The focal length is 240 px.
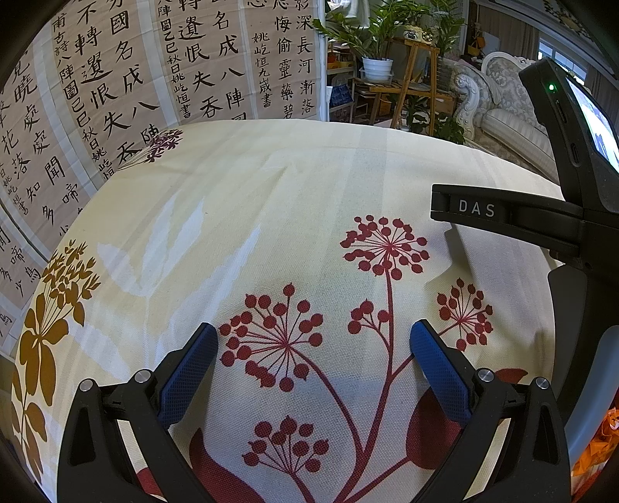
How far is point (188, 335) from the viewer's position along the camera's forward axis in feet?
0.370

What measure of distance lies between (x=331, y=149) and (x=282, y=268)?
0.146m

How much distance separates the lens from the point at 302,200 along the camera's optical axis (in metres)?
0.173

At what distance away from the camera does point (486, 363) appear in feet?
0.322

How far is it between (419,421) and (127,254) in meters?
0.223

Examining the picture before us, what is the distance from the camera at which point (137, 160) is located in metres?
0.236

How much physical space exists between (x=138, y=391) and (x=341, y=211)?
15.8cm

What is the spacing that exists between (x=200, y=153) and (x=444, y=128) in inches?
56.97

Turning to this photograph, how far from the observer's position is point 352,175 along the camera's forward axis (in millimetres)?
192

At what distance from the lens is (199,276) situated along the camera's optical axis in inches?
5.32

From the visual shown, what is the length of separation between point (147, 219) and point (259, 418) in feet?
0.591

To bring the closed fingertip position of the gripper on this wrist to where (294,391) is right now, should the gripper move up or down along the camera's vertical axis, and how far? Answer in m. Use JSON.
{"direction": "down", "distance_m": 0.026}

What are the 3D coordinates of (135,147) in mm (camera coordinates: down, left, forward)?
(-344, 544, 514)

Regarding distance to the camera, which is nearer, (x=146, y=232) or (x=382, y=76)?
(x=146, y=232)

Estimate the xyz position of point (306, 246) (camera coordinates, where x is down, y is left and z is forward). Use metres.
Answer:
(-0.009, 0.004, 0.148)

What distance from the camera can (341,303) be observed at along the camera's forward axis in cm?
12.5

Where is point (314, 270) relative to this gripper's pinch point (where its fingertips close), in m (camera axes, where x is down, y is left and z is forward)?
(-0.029, -0.001, 0.007)

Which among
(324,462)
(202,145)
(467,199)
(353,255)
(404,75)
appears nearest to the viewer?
(324,462)

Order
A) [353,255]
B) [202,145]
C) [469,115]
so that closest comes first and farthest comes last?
1. [353,255]
2. [202,145]
3. [469,115]

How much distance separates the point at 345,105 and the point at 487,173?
4.357ft

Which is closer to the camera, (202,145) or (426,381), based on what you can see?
(426,381)

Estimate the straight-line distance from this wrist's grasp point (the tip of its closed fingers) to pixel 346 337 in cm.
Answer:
2.5

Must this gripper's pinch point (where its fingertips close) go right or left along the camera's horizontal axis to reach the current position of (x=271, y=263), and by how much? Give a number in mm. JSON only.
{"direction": "left", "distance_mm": 25}

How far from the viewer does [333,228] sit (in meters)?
0.156

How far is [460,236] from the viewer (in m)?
0.152

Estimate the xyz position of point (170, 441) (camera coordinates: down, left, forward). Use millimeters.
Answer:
(50, 39, 42)
